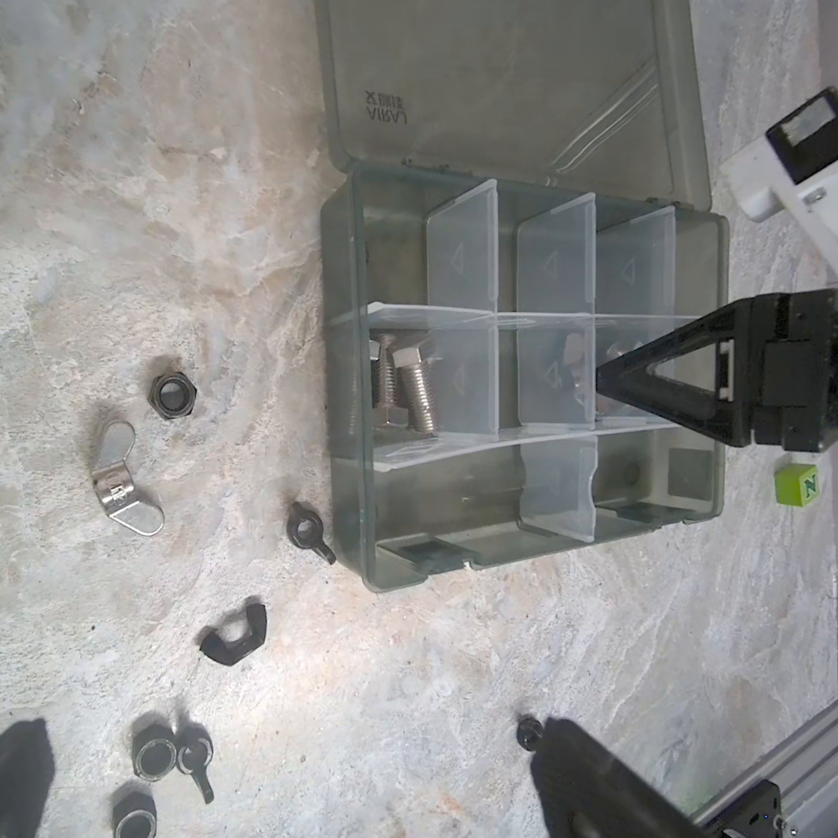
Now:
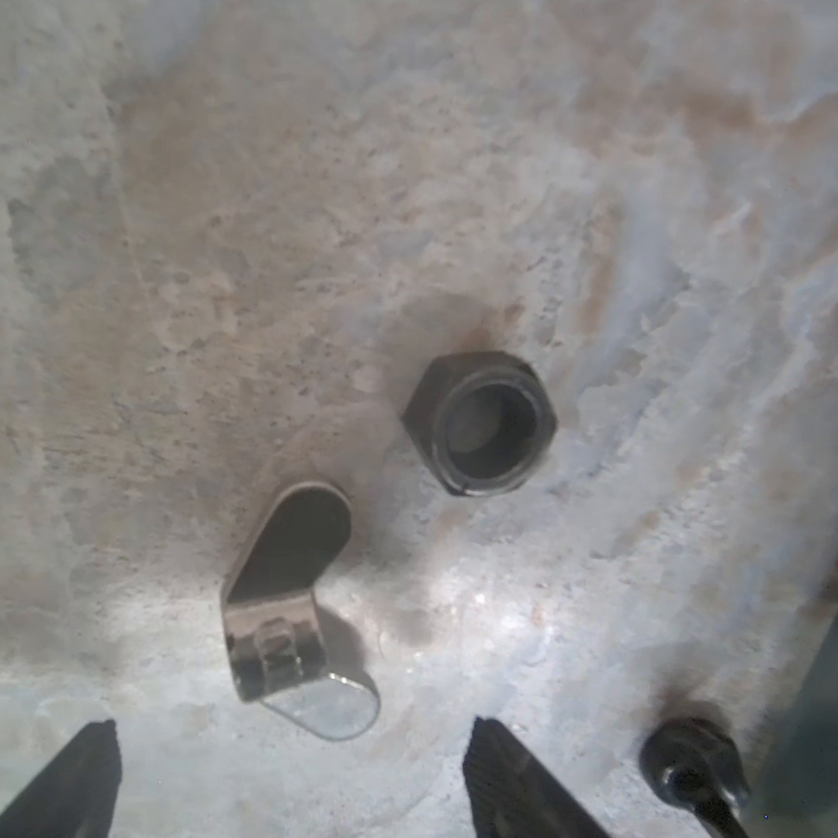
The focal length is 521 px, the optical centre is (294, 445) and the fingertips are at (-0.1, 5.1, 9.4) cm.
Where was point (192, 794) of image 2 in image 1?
[90, 594]
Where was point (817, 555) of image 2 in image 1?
[319, 432]
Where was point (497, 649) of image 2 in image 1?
[211, 491]
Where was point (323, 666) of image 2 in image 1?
[135, 498]
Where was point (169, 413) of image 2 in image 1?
[58, 411]
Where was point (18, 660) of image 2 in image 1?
[0, 533]
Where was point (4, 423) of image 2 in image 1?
out of view
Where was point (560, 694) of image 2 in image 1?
[243, 508]
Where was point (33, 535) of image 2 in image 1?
[6, 470]
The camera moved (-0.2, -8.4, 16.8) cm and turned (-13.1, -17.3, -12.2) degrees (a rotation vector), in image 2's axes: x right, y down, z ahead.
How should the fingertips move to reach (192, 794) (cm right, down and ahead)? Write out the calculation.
Same point in image 1: (90, 594)
Lens distortion: small
Without the rotation = (90, 594) rotated by (13.1, 17.3, 12.2) degrees = (248, 439)
Shift in y = 439 − 794 = -355 px
Pixels from centre = 439 − 445 = -6 px
Depth = (focal length × move down − pixels from centre × move ahead) / shift = (521 × (-8.4) − (-6) × 16.8) / (-355) = (-4376.4 − (-100.8)) / (-355) = -4275.6 / (-355) = 12.0 cm
Right of the camera ≈ -2.4 cm
Down from the camera ≈ 7.5 cm
Offset = (right, down, depth) − fingertips = (-2.4, 7.5, 12.0) − (-0.1, 5.1, 9.4) = (-2.3, 2.4, 2.6) cm
Between the fingers? no
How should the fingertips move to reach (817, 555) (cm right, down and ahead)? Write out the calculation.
Same point in image 1: (319, 432)
Lens distortion: small
Without the rotation = (319, 432) rotated by (13.1, 17.3, 12.2) degrees = (503, 329)
Shift in x = 503 − 817 = -314 px
Pixels from centre = 503 − 294 = 209 px
Depth = (focal length × move right − pixels from centre × move ahead) / shift = (521 × (-0.2) − 209 × 16.8) / (-314) = (-104.2 − 3511.2) / (-314) = -3615.4 / (-314) = 11.5 cm
Right of the camera = (x − centre x) × depth / focal length = (817 − 294) × 11.5 / 521 = 11.5 cm
Down from the camera = (y − centre y) × depth / focal length = (555 − 445) × 11.5 / 521 = 2.4 cm
Offset = (right, down, depth) − fingertips = (11.5, 2.4, 11.5) − (-0.1, 5.1, 9.4) = (11.6, -2.7, 2.1) cm
Between the fingers? no
